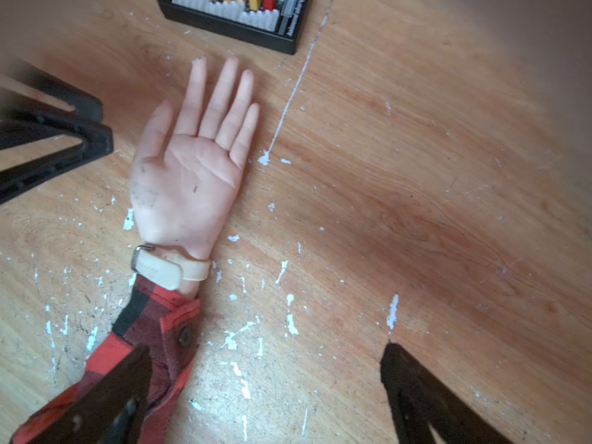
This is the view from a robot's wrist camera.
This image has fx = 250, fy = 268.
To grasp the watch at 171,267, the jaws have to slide left.
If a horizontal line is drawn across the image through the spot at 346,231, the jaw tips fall below it.
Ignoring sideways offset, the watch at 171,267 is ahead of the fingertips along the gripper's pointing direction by 3.3 inches.
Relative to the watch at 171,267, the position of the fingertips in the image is lower.
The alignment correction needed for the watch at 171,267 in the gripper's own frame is 2.8 inches left and 1.0 inches down.
